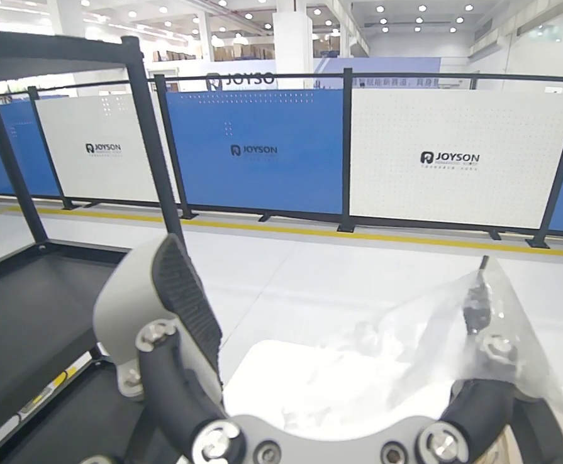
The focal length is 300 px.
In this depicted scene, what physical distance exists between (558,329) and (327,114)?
1.951 m

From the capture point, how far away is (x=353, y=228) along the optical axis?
2.536m

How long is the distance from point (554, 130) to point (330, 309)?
1.875 meters

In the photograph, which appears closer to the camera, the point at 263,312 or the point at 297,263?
the point at 263,312

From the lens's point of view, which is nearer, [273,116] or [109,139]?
[273,116]

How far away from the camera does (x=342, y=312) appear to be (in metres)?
1.544

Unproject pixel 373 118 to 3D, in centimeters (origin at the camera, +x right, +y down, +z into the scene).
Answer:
(65.6, -82.0, 211.0)

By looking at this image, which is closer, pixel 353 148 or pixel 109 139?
pixel 353 148

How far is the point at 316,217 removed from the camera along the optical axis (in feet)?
8.537

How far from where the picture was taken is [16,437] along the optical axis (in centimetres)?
65.1

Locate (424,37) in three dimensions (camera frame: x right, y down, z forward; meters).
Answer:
(3.067, -4.278, 6.178)

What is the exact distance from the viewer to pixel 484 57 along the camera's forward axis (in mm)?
5821

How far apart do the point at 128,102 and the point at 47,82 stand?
1266 mm

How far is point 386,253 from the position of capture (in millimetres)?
2083

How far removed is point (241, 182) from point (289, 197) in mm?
423

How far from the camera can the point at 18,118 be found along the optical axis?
3.037 m

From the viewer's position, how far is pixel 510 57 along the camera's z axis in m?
5.503
